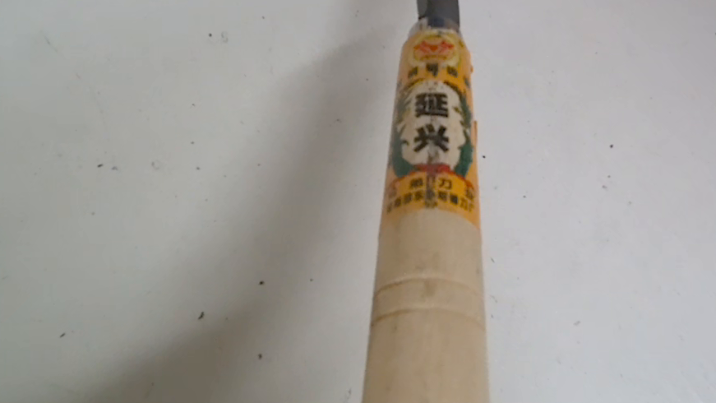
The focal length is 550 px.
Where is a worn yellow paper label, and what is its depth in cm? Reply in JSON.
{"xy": [433, 173], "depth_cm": 10.8}
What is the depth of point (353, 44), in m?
0.21
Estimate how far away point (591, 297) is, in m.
0.20
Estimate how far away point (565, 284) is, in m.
0.20
